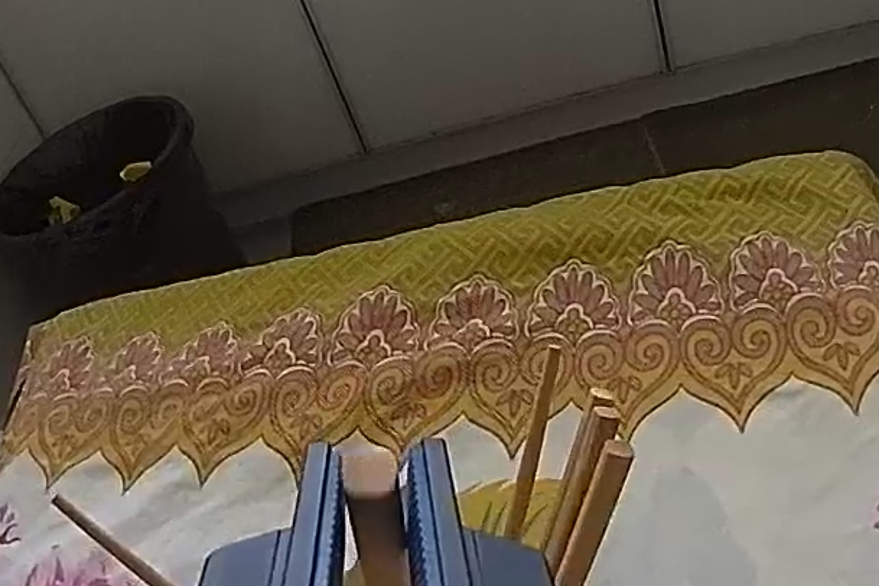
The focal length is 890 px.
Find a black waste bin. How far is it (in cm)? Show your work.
Location: (153, 230)
Opposite edges: (0, 247), (204, 174)
Apparent size = √((204 - 0)² + (247 - 174)²) = 217 px
Real size ≈ 22.9 cm
Depth = focal length · real size / apparent size = 890 · 22.9 / 217 = 93.9 cm
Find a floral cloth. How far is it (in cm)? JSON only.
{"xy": [834, 510], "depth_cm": 36.5}
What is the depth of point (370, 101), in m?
1.098
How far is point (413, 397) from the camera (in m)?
0.504
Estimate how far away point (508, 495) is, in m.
0.438
